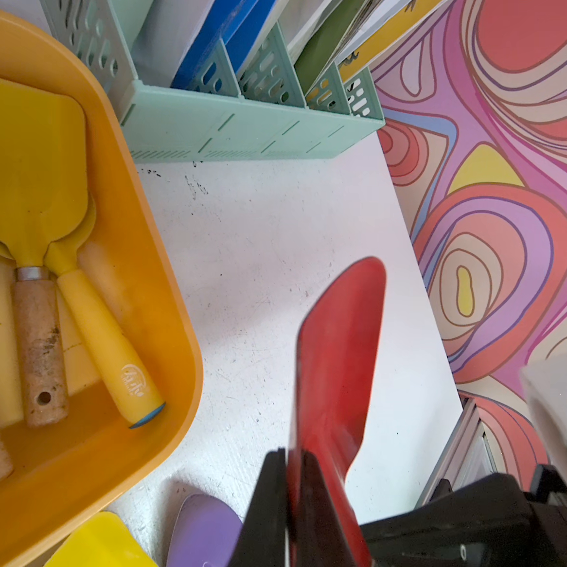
**The yellow handle near 118,363 — real length? Use millimeters.**
Approximately 101 mm

**What's the depth of the yellow handle near 118,363 in this frame? Use millimeters.**
Approximately 202 mm

